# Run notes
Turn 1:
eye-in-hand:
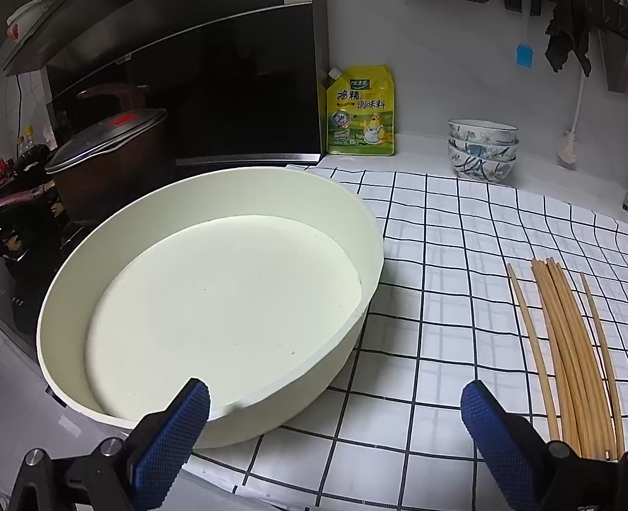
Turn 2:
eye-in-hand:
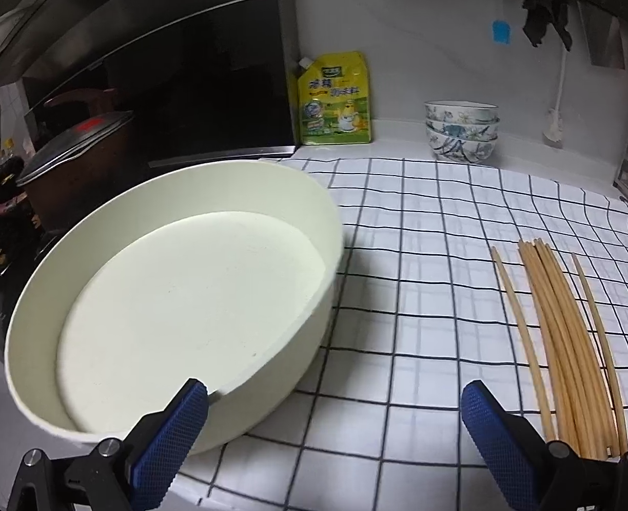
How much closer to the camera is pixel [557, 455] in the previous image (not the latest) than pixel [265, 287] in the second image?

19.1cm

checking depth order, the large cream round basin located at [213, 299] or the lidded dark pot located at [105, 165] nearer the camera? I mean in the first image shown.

The large cream round basin

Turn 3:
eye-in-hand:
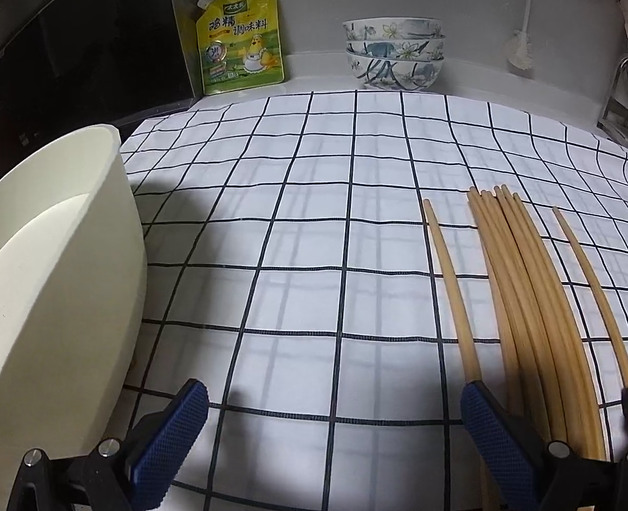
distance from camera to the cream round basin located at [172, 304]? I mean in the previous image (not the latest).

~23.7cm

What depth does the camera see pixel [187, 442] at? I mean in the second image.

~8.2cm

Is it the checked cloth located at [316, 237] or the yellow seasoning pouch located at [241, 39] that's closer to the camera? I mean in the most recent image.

The checked cloth

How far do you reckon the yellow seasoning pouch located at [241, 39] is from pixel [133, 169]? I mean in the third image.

~25.9cm

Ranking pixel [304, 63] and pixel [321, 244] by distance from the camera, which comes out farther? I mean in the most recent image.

Pixel [304, 63]

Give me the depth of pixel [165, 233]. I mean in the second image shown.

~32.0cm

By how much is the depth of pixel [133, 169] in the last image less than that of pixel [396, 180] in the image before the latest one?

12.6cm

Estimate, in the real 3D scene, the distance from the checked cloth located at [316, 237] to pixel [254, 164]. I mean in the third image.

~10.3cm

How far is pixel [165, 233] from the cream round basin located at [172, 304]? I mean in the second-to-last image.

~11.5cm

